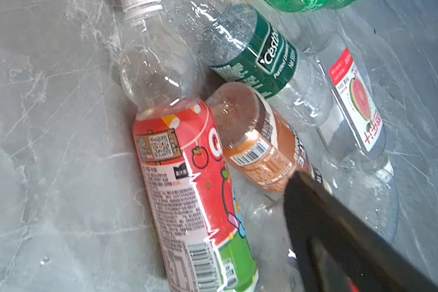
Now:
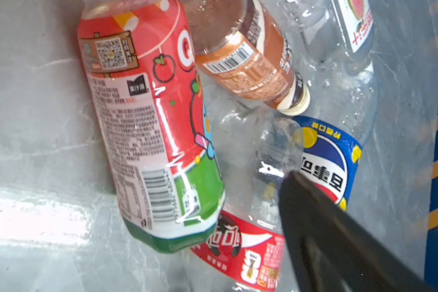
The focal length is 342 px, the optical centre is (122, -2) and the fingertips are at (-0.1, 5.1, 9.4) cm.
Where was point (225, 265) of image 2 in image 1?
out of view
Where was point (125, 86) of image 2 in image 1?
[172, 171]
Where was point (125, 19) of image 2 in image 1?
[170, 119]
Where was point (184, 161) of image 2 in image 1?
[221, 237]
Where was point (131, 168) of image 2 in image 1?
[178, 242]
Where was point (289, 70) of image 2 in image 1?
[304, 164]
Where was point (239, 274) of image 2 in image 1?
out of view
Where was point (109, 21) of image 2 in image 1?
[157, 121]
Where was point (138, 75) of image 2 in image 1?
[181, 162]
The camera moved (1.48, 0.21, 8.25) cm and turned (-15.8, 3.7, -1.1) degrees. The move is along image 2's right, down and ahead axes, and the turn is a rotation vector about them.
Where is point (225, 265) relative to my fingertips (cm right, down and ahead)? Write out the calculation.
Match in image 1: out of view, so can't triangulate
Estimated depth ~ 20.8 cm
Right of the camera ~ 6.3 cm
Down from the camera ~ 15.2 cm
Offset = (right, down, depth) - fingertips = (6.3, 15.2, 20.8) - (-0.1, 5.1, 9.4) = (6.4, 10.1, 11.4) cm
Is that point where the fingertips would close? no
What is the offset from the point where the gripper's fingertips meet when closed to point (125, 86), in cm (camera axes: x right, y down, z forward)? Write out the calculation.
Match in image 1: (172, 171)
Lens distortion: small, but non-square pixels can throw off triangulation
Estimated depth ~ 16.7 cm
Right of the camera ~ 0.2 cm
Down from the camera ~ 4.0 cm
Offset = (right, down, depth) - fingertips = (0.2, 4.0, 16.7) - (-0.1, 5.1, 9.4) = (0.3, -1.1, 7.3) cm
Is that point where the fingertips would close? no
